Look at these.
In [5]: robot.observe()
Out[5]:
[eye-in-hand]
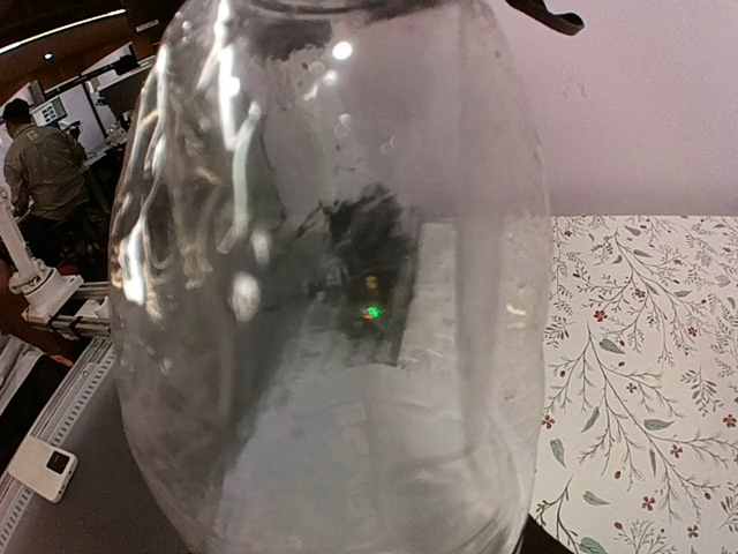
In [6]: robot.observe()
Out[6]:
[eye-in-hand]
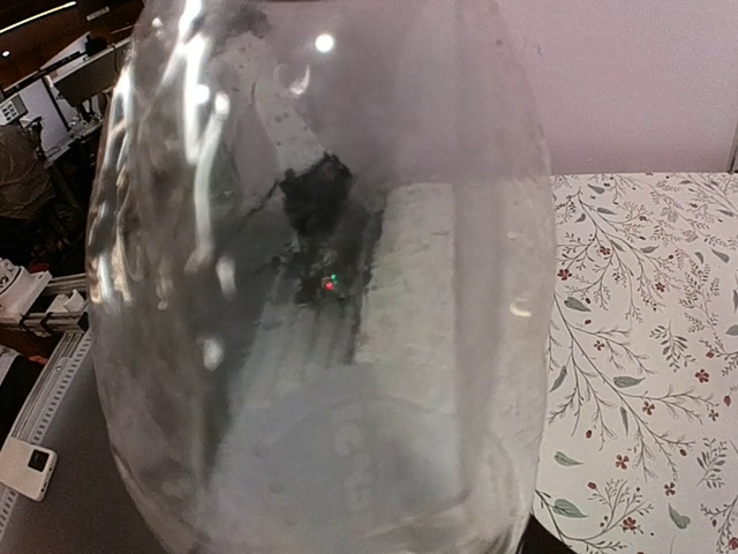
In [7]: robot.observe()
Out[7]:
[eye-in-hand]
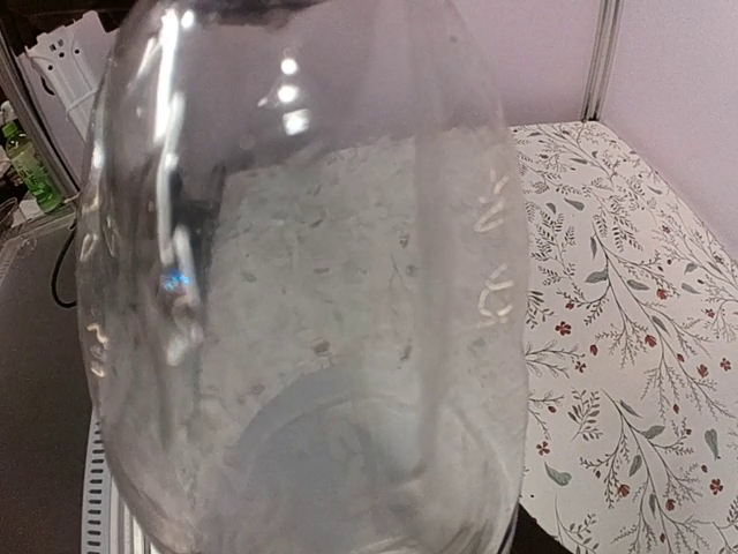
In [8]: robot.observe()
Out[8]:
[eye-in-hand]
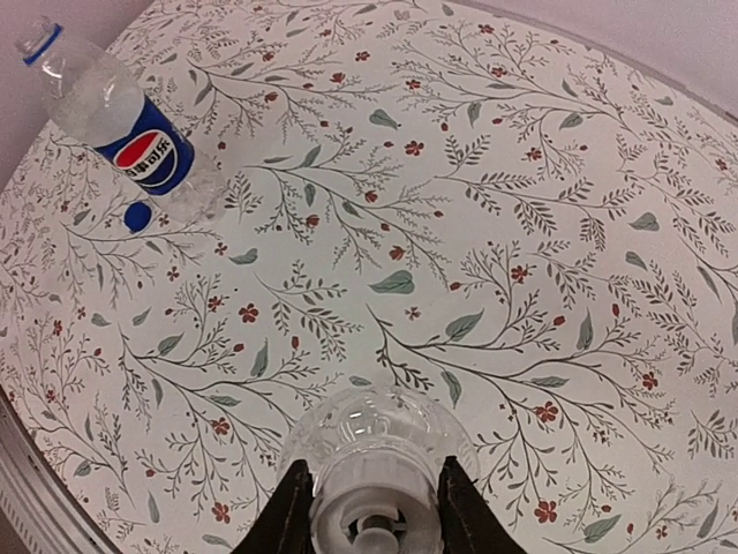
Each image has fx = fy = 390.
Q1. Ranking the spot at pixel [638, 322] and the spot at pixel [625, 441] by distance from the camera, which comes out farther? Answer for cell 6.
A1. The spot at pixel [638, 322], it's more distant.

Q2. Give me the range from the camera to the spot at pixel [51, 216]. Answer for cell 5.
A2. Roughly 185.0 cm.

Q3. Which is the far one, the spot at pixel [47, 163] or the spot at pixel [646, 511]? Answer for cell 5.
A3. The farther one is the spot at pixel [47, 163].

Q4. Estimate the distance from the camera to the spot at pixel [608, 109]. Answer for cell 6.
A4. Its depth is about 53.7 cm.

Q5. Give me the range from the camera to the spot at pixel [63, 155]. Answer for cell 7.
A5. Maybe 53.6 cm.

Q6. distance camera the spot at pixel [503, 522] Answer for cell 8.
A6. Looks like 23.3 cm.

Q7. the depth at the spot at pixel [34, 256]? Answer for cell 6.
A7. Close to 212.1 cm.

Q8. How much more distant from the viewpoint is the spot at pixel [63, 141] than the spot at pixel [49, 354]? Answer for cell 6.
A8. Around 197.4 cm, I think.

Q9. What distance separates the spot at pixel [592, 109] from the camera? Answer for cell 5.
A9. That's 52.0 cm.

